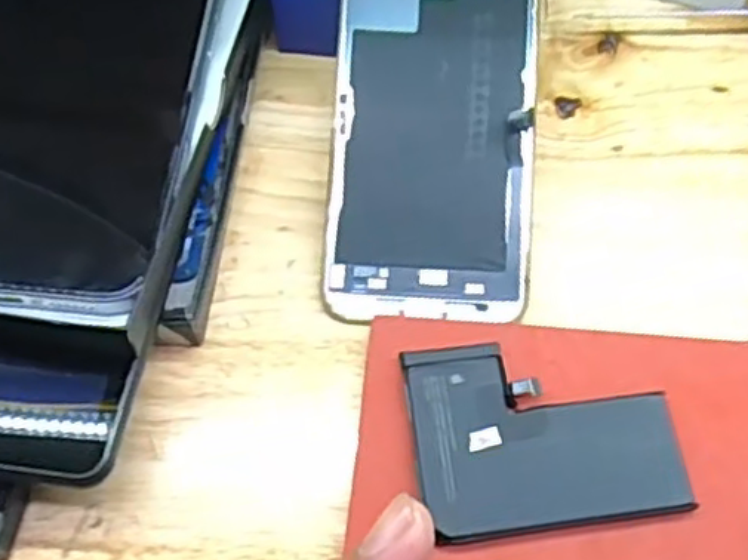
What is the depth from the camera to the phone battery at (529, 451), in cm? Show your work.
Opposite edges: (414, 451), (670, 413)
Real size parallel to the image plane: about 7.6 cm
Size in the image = sqrt((670 - 414)^2 + (451 - 413)^2) = 259 px
Focal length: about 910 px
Distance from the camera = focal length * real size / size in the image = 910 * 7.6 / 259 = 26.7 cm
